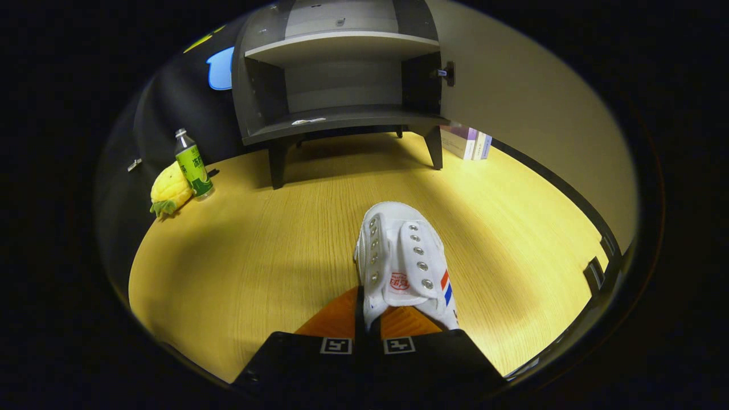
| camera depth of the spot at pixel x=305, y=81 | 35.6 cm. |
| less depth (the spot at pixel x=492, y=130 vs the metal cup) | Not in frame. |
| real distance the shoe cabinet at x=342, y=74 to the spot at pixel x=474, y=164 | 43.7 cm. |
